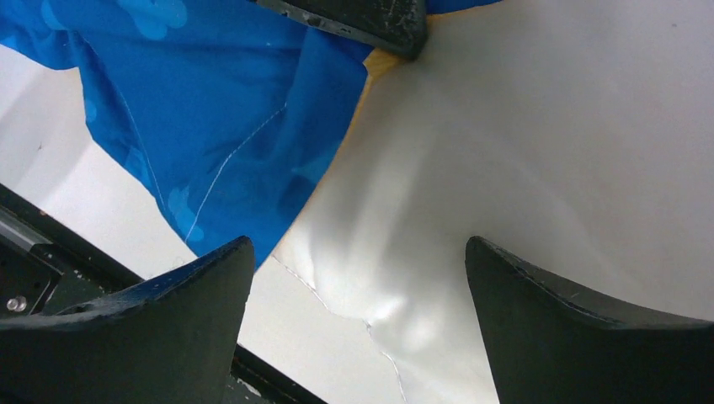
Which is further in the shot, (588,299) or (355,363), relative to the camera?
(355,363)

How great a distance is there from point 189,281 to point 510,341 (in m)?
0.092

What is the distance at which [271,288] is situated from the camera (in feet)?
1.091

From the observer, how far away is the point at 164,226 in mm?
344

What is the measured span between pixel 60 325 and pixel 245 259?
2.91 inches

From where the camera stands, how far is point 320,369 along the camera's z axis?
1.055 feet

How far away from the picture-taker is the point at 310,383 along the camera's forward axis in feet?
1.051

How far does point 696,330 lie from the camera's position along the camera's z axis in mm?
47

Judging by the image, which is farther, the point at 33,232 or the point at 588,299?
the point at 33,232

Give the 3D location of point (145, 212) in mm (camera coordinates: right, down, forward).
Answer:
(-208, 10, 348)

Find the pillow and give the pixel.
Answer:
(521, 151)

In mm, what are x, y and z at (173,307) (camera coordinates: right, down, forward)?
(-45, 25, 87)

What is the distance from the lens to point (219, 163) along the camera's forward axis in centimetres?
18.3

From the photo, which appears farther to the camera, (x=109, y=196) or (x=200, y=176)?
(x=109, y=196)

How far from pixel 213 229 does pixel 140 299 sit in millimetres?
104

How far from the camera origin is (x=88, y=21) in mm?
196

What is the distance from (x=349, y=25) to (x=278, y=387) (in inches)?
12.15

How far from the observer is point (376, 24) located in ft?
0.457
